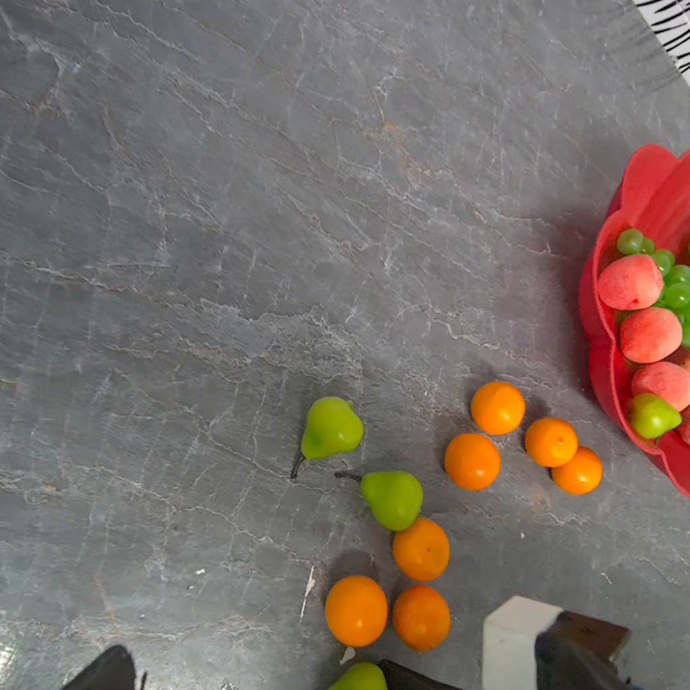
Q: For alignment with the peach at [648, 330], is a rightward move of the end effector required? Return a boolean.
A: True
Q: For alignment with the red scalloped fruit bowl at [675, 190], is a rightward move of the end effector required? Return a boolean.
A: True
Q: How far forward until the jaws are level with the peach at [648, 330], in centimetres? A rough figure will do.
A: 27 centimetres.
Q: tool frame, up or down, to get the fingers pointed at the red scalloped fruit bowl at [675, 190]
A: Up.
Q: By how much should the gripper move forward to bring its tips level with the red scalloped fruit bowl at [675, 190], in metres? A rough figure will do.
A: 0.35 metres.
